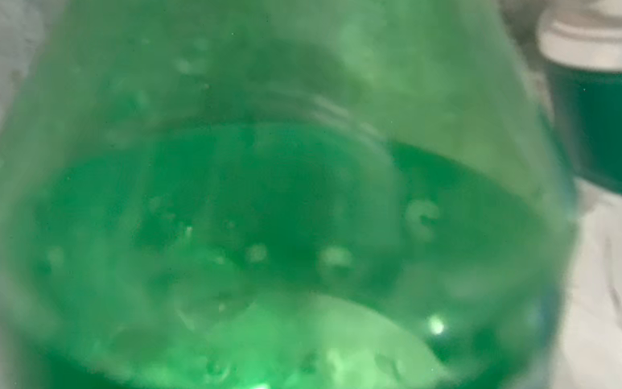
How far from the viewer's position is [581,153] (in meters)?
0.086

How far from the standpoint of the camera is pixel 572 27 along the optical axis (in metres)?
0.076

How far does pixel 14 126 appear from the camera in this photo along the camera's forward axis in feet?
0.272

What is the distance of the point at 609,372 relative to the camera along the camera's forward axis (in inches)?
5.66
